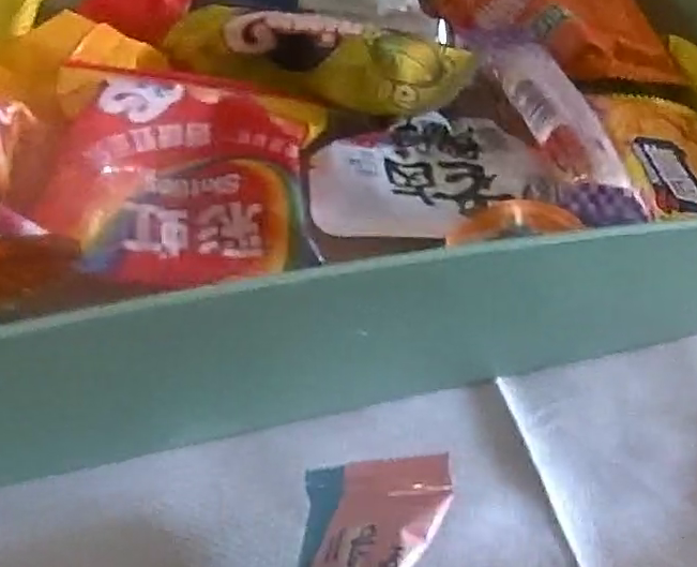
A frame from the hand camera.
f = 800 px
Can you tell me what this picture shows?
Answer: A green box full of colorful wrapped snacks or candies sits on a pale surface, with a pink and teal packet lying outside it.
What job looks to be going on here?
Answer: Probably sorting packaged snacks into a box
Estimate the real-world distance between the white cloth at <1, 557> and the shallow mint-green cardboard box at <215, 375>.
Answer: Just about 0.067 metres.
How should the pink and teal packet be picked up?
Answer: Pinch it gently by its flat sealed edge so the wrapper doesn't tear.
